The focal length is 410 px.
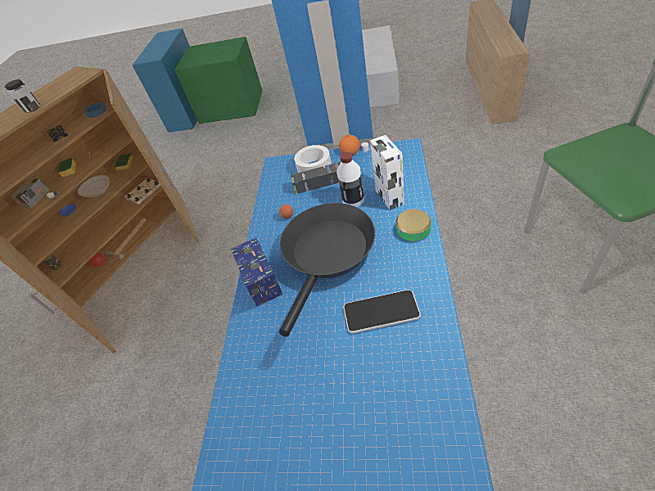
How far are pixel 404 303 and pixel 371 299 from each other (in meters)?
0.072

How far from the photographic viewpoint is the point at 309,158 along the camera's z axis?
1282mm

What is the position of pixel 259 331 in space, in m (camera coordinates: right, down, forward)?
(-0.151, 0.193, 0.908)

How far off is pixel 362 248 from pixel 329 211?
0.484 ft

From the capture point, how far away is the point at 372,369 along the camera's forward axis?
80.5 cm

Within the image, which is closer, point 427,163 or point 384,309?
point 384,309

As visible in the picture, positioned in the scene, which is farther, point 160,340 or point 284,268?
point 160,340

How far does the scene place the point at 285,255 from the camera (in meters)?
0.994

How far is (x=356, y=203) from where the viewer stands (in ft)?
3.642

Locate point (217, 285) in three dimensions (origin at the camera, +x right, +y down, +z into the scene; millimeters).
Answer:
(-567, 204, 2087)

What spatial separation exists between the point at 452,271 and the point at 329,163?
3.126 ft

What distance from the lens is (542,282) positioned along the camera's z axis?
69.80 inches

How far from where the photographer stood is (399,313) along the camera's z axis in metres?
0.869

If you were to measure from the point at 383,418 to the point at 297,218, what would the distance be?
540 mm

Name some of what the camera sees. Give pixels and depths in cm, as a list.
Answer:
- pan (324, 247): 103.6 cm
- box (315, 178): 117.2 cm

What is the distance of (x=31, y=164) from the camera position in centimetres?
181.3

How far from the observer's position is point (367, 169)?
1.219 meters

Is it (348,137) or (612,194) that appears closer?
(348,137)
